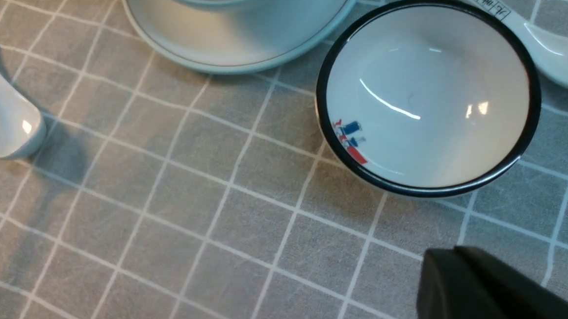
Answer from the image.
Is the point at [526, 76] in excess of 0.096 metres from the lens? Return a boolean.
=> true
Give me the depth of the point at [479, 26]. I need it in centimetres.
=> 24.5 centimetres
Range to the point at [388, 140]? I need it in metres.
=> 0.260 metres
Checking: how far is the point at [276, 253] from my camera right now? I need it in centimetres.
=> 28.1 centimetres
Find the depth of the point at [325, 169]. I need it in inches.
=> 11.4 inches
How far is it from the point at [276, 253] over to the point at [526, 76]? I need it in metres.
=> 0.173 metres
